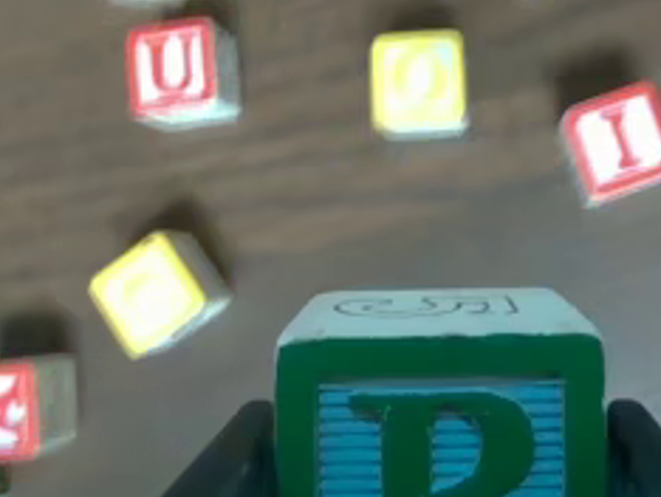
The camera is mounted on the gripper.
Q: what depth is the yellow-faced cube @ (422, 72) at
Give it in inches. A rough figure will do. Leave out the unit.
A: 12
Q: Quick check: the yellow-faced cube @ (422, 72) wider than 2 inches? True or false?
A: False.
